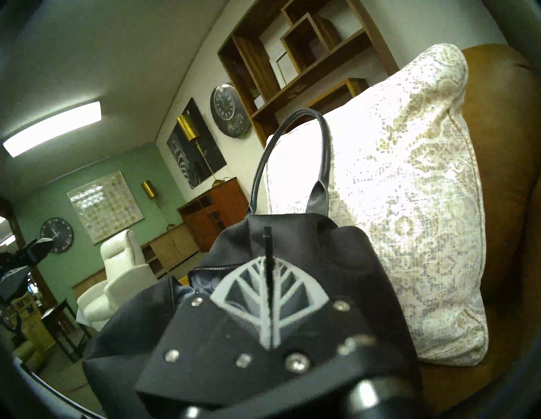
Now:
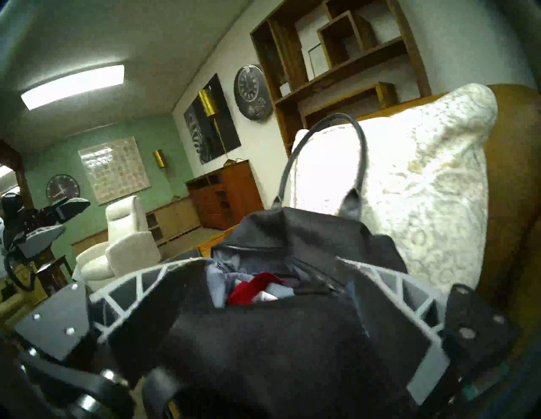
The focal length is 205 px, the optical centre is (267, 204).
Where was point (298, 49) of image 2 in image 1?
[266, 61]
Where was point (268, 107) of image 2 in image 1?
[247, 122]
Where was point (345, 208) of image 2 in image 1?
[313, 206]
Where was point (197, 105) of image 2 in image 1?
[178, 132]
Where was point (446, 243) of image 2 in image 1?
[437, 227]
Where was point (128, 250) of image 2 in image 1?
[127, 286]
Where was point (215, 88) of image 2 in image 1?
[193, 112]
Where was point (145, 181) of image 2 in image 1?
[137, 213]
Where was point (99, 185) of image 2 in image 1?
[92, 225]
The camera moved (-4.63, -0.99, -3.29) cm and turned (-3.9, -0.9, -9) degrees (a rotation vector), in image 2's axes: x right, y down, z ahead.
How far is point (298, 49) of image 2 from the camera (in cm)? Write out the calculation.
In image 1: (266, 61)
Lens distortion: too large to triangulate
Estimated depth ≈ 158.5 cm
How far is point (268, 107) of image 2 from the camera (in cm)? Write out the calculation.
In image 1: (247, 122)
Lens distortion: small
With the camera's turn undone = (247, 122) rotated by (3.9, 0.9, 9) degrees = (264, 104)
Disparity in x = 264 − 268 = -4 px, too small to triangulate
Estimated depth ≈ 207.8 cm
